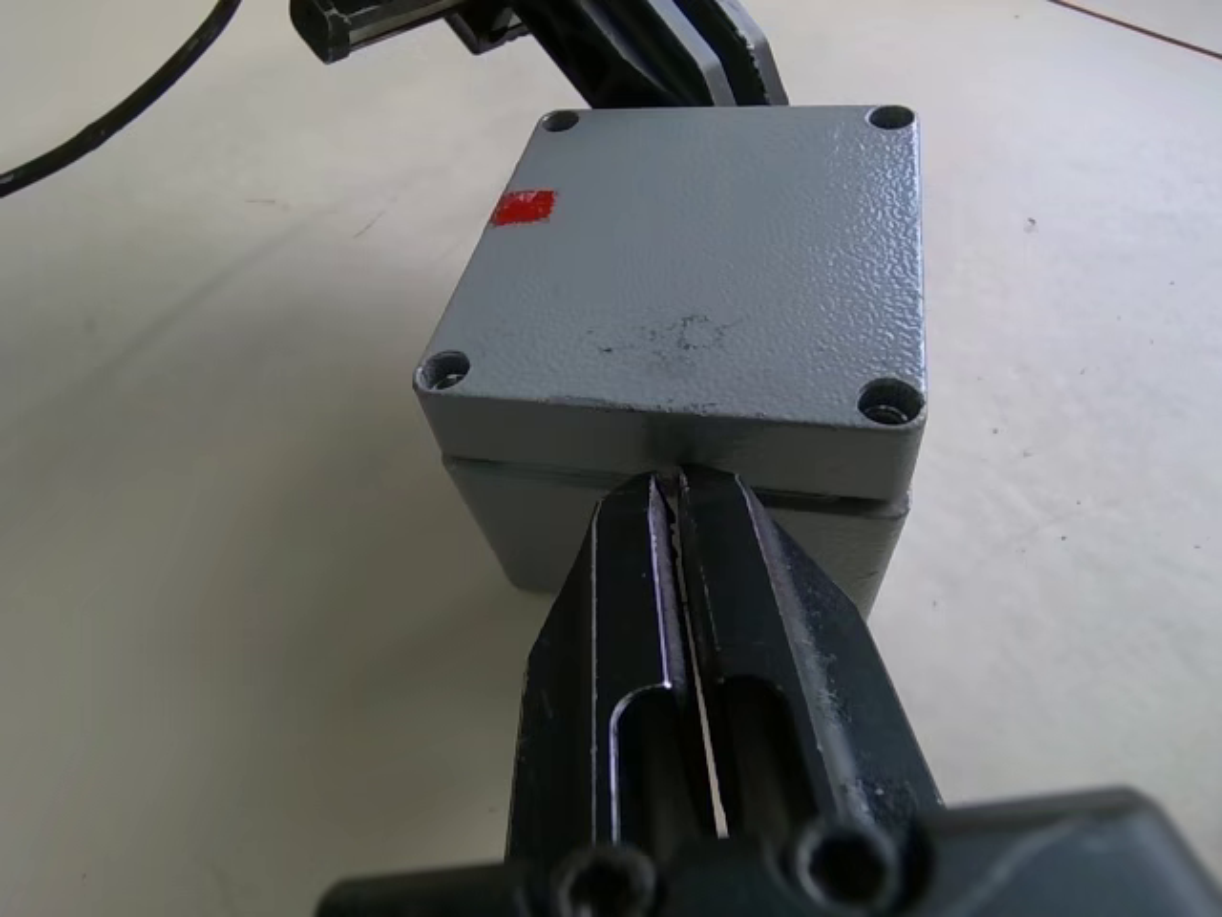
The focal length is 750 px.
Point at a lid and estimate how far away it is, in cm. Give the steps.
Location: (697, 268)
Edge pixels: (451, 302), (921, 302)
Apparent span = 921 - 451 = 470 px
True span: about 6.7 cm
Distance from the camera = focal length * true span / apparent span = 750 * 6.7 / 470 = 10.7 cm
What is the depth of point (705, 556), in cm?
7.8
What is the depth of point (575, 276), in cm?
11.4
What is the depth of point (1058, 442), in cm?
17.1
